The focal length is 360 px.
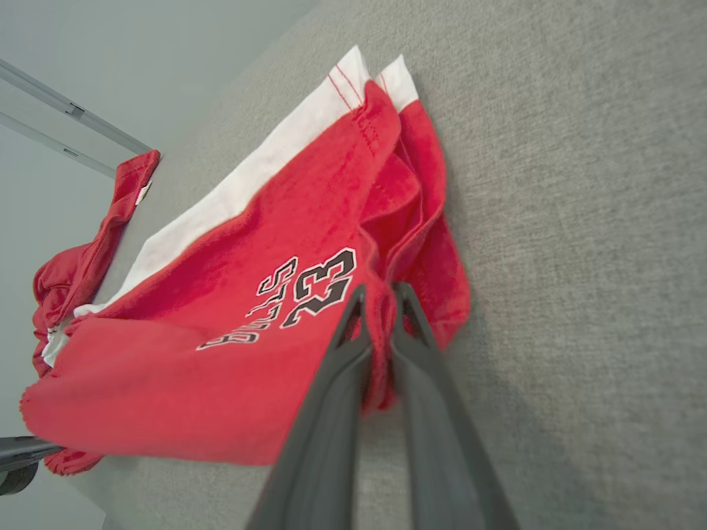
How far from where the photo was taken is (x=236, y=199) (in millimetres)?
188

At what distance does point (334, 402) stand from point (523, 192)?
8.1cm

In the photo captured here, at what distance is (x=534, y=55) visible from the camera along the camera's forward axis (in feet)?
0.395

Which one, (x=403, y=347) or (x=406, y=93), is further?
(x=406, y=93)

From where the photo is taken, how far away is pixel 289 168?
166 millimetres

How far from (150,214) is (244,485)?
0.326 m

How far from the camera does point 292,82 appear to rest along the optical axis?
0.254 metres

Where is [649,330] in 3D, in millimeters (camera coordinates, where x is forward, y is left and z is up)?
(76, -65, -15)

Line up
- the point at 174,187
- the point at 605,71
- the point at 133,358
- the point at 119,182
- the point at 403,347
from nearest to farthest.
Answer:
the point at 403,347, the point at 605,71, the point at 133,358, the point at 174,187, the point at 119,182

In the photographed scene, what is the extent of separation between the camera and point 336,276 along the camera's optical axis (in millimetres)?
136

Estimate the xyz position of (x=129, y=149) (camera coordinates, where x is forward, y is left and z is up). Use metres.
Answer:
(1.045, 0.634, 0.329)

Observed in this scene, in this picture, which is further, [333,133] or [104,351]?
[104,351]

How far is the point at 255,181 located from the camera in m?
0.180

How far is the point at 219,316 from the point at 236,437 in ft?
0.214

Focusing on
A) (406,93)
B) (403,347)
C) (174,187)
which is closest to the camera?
(403,347)

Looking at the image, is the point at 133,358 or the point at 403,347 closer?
the point at 403,347

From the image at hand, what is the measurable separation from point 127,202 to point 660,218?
20.97 inches

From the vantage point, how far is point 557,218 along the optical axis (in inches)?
3.80

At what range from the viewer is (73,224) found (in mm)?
898

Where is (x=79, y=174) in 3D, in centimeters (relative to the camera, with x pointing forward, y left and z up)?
(93.9, 69.7, 23.0)

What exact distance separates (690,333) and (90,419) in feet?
0.799

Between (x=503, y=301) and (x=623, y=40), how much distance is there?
0.085 meters

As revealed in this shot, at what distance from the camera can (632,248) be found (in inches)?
3.27
